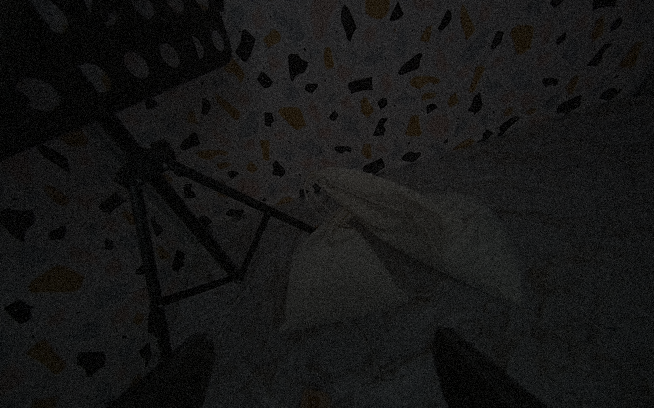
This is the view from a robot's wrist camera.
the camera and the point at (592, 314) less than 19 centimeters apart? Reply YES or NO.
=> NO.
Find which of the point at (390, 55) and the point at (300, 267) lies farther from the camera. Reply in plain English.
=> It would be the point at (390, 55).
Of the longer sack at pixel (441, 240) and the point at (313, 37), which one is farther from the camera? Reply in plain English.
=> My answer is the point at (313, 37).
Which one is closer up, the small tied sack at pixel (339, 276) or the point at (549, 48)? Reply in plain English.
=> The closer one is the small tied sack at pixel (339, 276).
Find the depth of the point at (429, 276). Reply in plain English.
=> The camera is 36.4 centimeters from the point at (429, 276).
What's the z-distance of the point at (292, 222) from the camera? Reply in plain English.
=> It's roughly 36.8 centimeters from the lens.
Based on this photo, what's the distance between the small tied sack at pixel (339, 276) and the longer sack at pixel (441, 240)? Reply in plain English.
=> 13.3 centimeters or so.
